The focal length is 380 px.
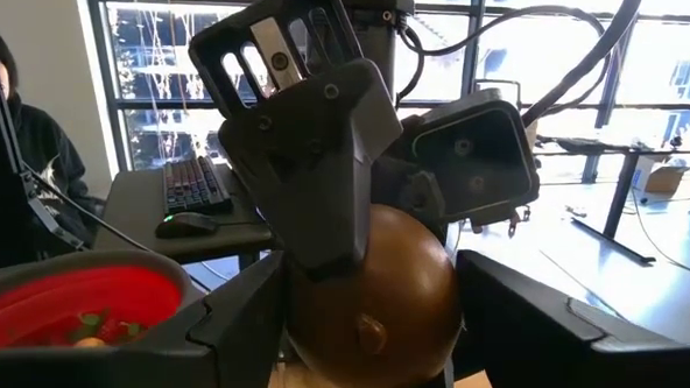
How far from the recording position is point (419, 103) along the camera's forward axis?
3.468 metres

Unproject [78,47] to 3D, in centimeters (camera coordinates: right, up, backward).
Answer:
(-195.7, 107.8, -273.4)

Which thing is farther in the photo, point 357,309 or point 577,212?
point 577,212

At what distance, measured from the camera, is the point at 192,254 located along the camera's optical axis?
74.9 centimetres

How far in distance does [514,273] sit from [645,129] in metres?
5.068

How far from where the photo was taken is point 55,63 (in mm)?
2701

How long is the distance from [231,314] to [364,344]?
1.28 inches

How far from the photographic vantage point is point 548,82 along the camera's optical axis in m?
3.541

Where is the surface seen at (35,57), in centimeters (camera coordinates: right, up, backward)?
(-220.5, 97.1, -264.5)

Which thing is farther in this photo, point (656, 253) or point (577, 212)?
point (577, 212)

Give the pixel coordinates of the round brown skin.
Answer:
[445,304]

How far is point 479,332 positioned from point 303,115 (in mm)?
79

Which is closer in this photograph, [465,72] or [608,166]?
[465,72]

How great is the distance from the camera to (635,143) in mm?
2380

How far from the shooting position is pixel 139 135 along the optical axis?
10.804ft

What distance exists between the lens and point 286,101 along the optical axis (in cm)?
12.0

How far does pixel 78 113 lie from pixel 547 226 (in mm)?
3833

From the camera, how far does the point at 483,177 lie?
17.1 cm
